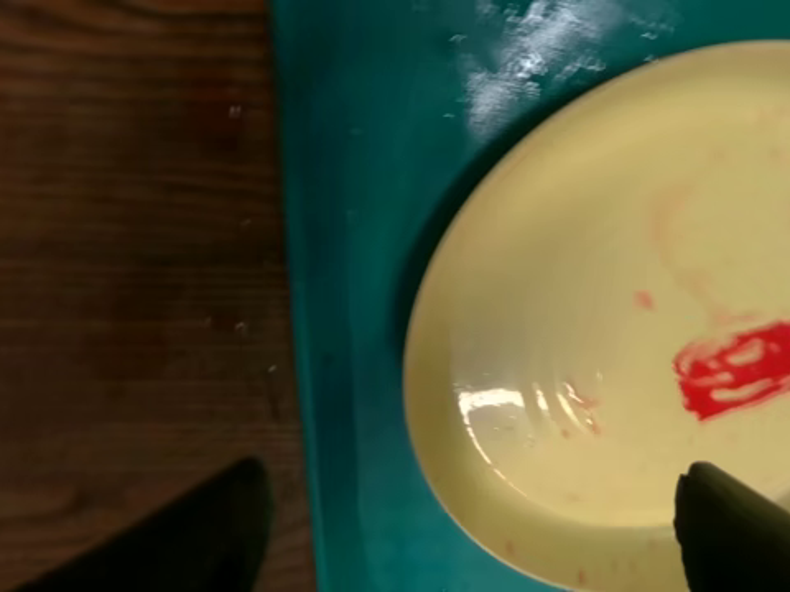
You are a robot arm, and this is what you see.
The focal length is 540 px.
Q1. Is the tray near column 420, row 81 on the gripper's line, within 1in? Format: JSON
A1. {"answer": false}

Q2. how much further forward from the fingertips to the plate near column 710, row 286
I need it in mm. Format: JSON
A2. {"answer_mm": 85}

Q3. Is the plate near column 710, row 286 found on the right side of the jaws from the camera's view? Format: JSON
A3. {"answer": true}

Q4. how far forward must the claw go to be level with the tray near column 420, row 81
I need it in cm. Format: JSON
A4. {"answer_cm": 8.4}

